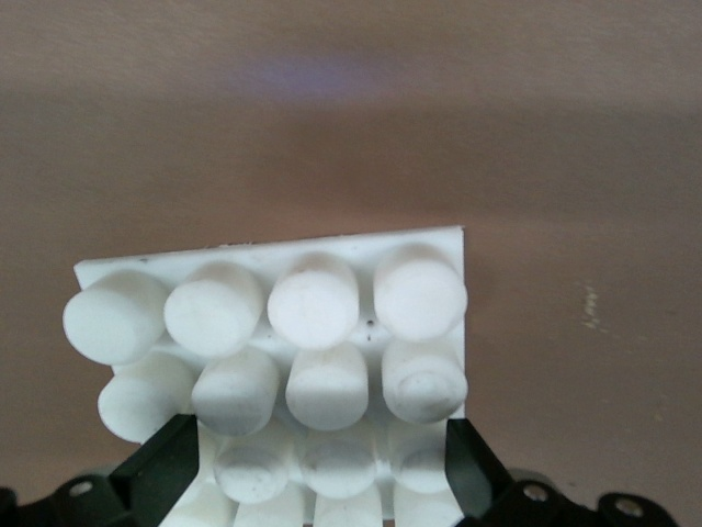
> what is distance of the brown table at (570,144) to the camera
about 13.0 centimetres
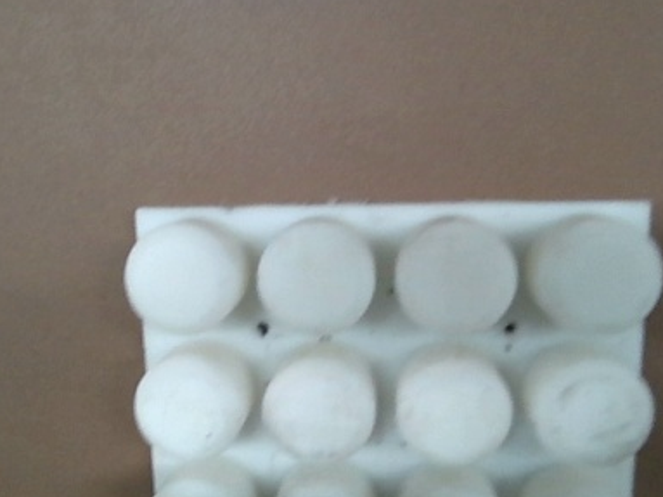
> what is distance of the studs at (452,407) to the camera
about 14.8 centimetres
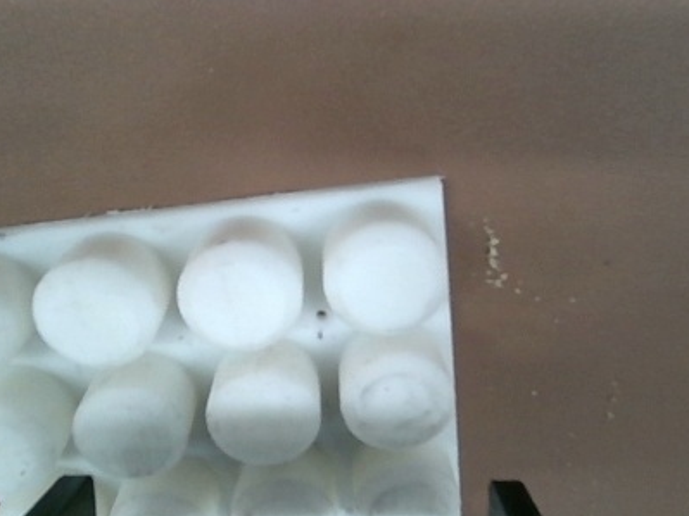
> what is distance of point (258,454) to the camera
about 16.6 centimetres
